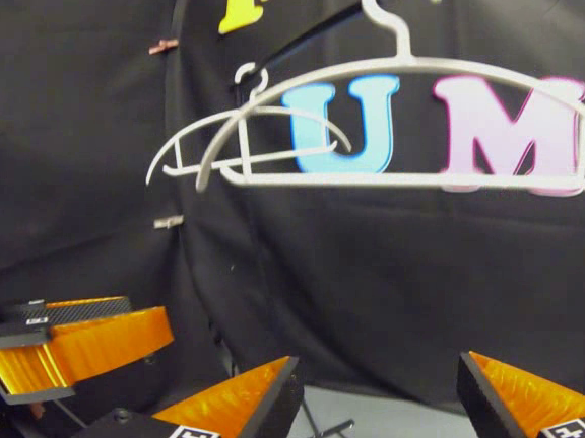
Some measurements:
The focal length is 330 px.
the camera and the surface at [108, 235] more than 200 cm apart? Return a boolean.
False
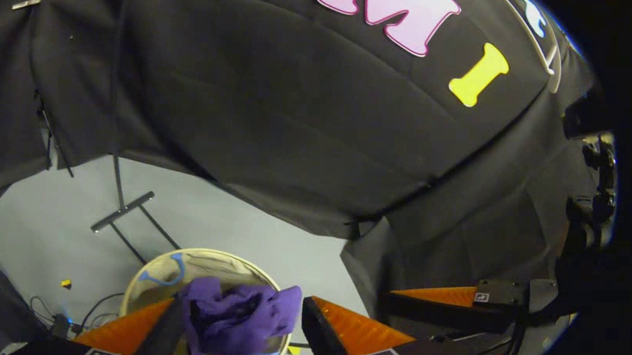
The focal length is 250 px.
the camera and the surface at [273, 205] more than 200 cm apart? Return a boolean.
False
